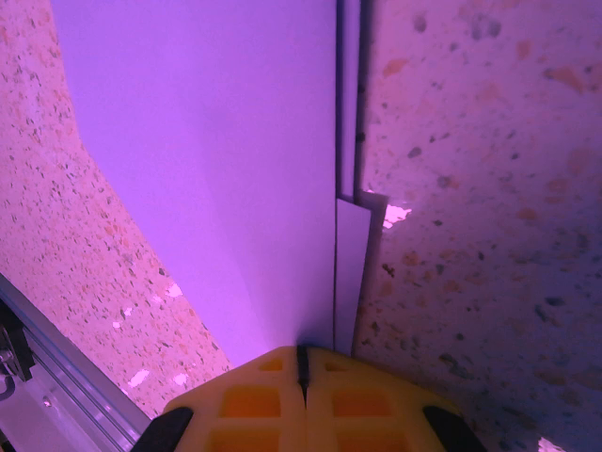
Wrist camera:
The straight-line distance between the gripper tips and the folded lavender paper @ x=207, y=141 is 6.0 cm.
